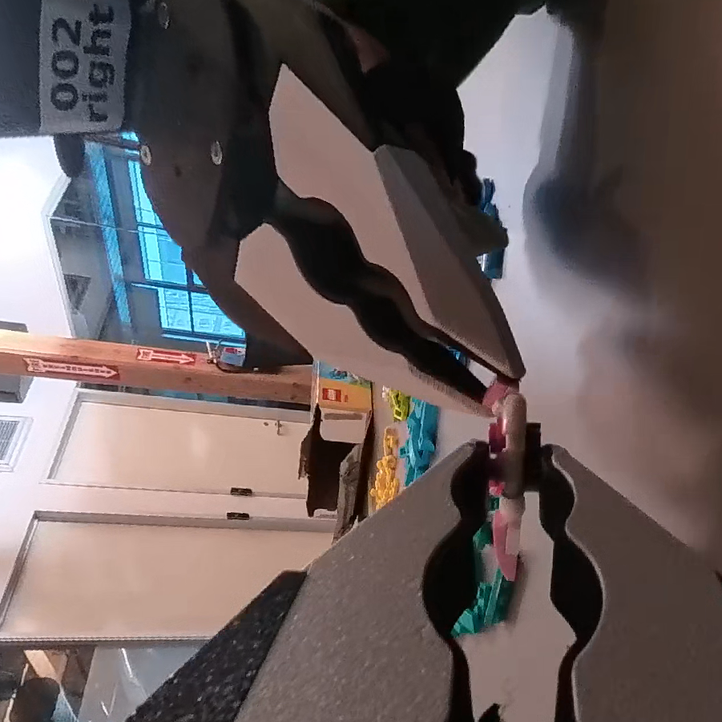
1. Guess how far pixel (30, 327) is from the lens. Roughly is fine. Tell me briefly.
Around 557 cm.
2. hey which is further back, pixel (248, 98) or pixel (6, 426)
Tell me briefly.
Probably pixel (6, 426).
3. closer one? pixel (34, 284) / pixel (615, 274)
Tell me briefly.
It looks like pixel (615, 274) is nearer.
4. Of pixel (368, 179) and pixel (14, 490), which lies nearer to the camera? Tell me briefly.
The closer one is pixel (368, 179).
